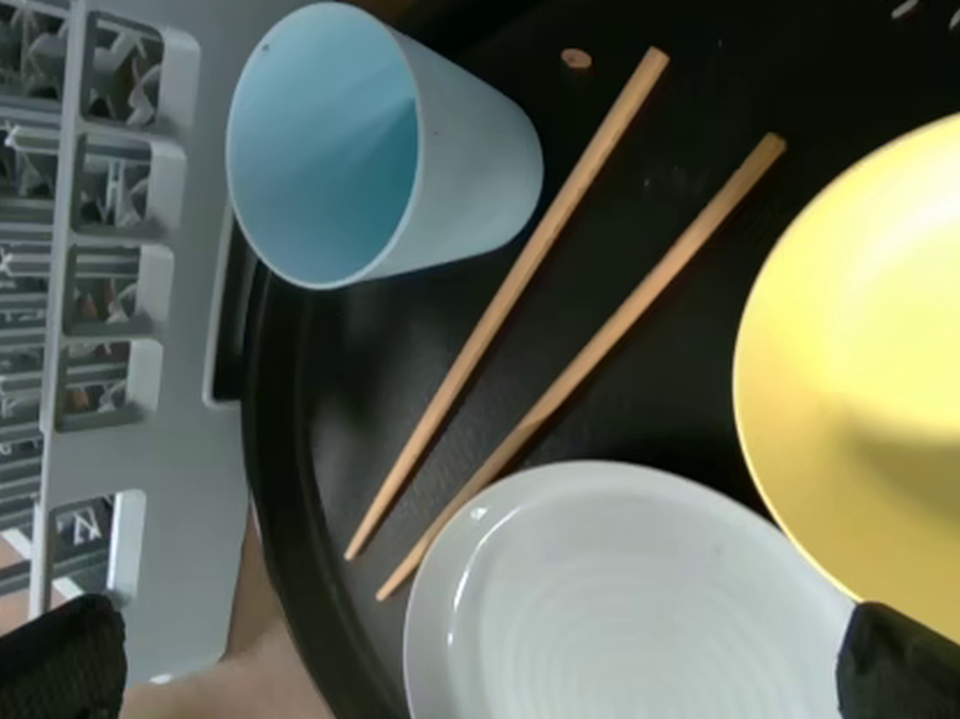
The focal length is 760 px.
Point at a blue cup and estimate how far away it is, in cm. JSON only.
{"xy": [383, 151], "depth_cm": 26.4}
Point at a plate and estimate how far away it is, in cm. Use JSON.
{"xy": [627, 620], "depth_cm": 26.6}
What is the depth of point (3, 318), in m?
0.47
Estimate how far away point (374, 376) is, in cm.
32.3
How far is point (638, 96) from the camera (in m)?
0.24
